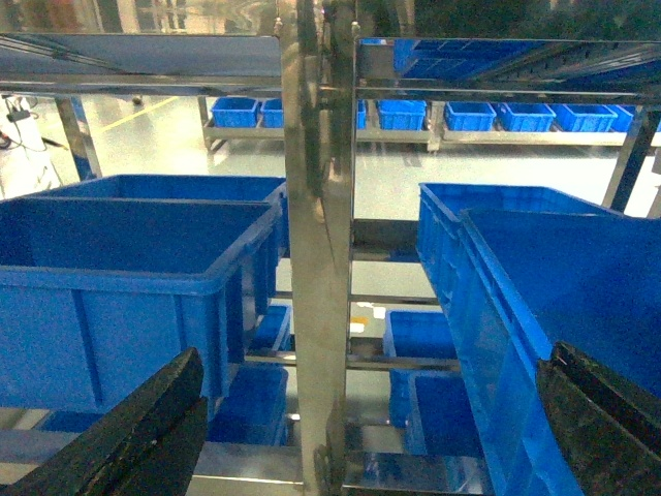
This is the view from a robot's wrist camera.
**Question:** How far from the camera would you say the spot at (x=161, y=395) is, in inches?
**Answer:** 3.2 inches.

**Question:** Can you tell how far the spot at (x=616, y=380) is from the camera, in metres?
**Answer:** 0.085 metres.

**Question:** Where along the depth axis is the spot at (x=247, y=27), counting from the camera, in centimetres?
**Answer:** 19.8 centimetres.

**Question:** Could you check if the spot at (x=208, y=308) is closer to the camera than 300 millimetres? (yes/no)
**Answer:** No.

